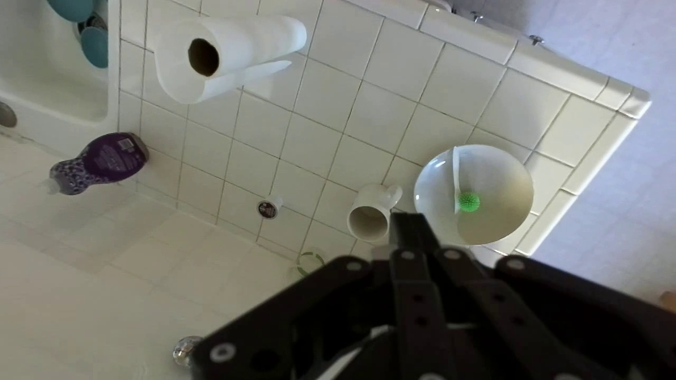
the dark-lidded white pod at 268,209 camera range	85.2 cm.
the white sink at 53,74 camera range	107.2 cm.
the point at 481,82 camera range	66.6 cm.
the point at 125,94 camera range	86.2 cm.
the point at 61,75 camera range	107.7 cm.
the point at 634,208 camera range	167.7 cm.
